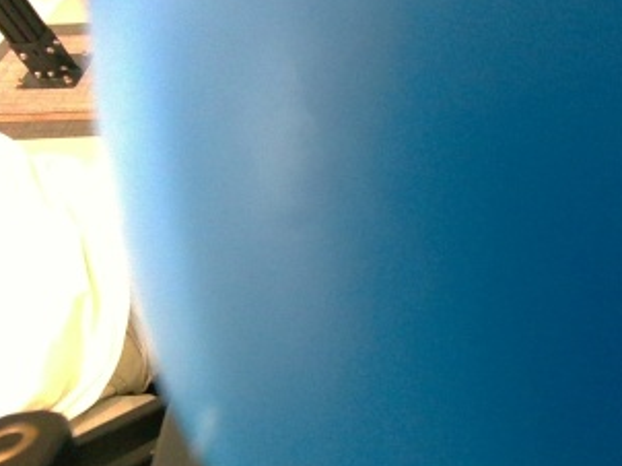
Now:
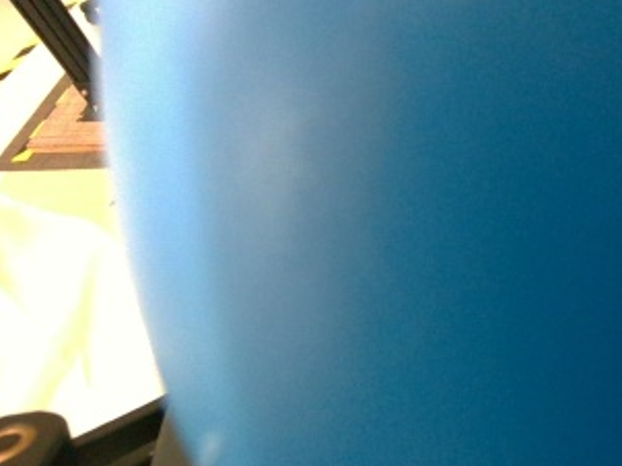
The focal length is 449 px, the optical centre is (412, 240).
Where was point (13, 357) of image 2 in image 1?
out of view
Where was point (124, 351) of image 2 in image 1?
[29, 258]
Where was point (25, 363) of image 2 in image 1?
out of view
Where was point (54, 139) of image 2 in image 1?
out of view
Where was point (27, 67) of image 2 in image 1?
out of view
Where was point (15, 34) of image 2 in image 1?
out of view
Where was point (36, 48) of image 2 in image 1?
out of view
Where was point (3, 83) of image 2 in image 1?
out of view
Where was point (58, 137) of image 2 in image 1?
out of view
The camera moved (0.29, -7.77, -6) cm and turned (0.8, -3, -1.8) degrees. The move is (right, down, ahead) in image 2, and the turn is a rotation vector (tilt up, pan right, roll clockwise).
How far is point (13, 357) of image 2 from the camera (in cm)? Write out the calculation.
In image 1: out of view, so can't triangulate
Depth ≈ 28.5 cm
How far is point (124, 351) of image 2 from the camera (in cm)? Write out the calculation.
In image 1: (29, 258)
Lens distortion: small
Without the rotation = (29, 258) rotated by (-0.8, 3, 1.8) degrees = (67, 252)
Parallax in y = 252 − 351 = -99 px
Pixels from centre = 252 − 240 = 12 px
Depth = (focal length × move down − pixels from centre × move ahead) ÷ parallax = (449 × (-7.77) − 12 × (-6)) ÷ (-99) = (-3488.73 − (-72)) ÷ (-99) = -3416.73 ÷ (-99) = 34.5 cm
